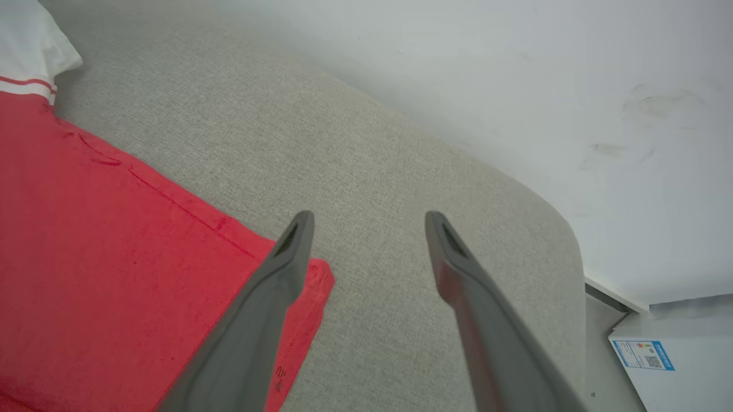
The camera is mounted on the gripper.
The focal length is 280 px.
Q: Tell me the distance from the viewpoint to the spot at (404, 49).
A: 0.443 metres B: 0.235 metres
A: A
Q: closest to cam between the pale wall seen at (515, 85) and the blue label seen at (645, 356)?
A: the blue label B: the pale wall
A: B
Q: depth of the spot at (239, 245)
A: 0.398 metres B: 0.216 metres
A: B
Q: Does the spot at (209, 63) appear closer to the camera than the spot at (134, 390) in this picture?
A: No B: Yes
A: A
